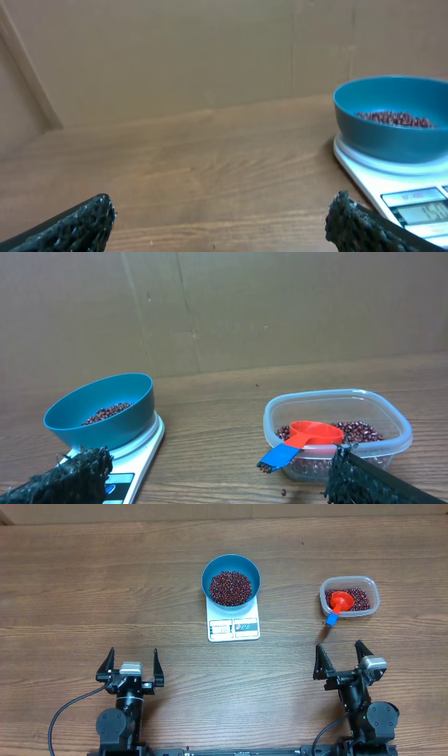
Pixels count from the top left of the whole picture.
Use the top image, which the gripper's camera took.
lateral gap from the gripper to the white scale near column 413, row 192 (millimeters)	right 220
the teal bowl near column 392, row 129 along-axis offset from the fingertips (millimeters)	156
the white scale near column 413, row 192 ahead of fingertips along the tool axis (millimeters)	132
